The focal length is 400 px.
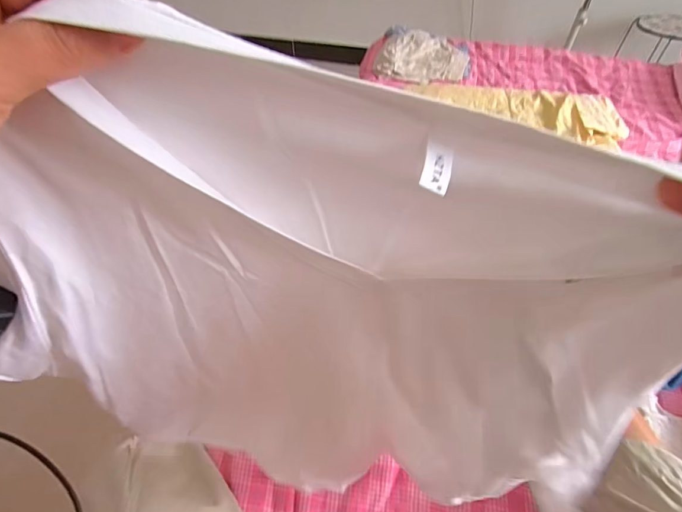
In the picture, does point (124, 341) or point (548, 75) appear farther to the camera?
point (548, 75)

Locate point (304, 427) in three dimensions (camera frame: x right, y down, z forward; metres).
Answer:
(-0.037, 0.179, 0.415)

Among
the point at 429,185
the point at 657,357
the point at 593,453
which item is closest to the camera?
the point at 429,185

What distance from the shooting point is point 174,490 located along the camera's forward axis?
0.525 meters

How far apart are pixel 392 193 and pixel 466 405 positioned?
0.680 ft

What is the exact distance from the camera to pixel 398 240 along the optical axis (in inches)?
8.00

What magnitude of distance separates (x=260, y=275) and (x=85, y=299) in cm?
9.5

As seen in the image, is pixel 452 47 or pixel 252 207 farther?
pixel 452 47

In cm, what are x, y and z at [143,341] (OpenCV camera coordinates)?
(-12.2, 5.3, 24.8)

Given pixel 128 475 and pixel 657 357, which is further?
pixel 128 475

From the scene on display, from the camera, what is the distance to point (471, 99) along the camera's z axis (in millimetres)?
1017

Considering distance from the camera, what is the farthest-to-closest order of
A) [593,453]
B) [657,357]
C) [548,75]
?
[548,75] → [593,453] → [657,357]

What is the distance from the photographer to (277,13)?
2.499 m

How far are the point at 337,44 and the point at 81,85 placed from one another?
2.675 meters

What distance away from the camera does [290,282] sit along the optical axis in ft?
0.734

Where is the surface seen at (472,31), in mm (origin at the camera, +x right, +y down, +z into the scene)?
(700, -1185, 2083)

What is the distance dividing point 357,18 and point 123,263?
2.582m

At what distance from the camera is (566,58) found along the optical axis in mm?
1305

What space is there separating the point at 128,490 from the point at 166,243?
1.539 feet

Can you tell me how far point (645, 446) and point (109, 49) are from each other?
2.201ft

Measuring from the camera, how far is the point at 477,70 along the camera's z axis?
1309mm

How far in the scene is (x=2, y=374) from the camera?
0.236 m

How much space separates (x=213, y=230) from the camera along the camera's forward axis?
197 millimetres
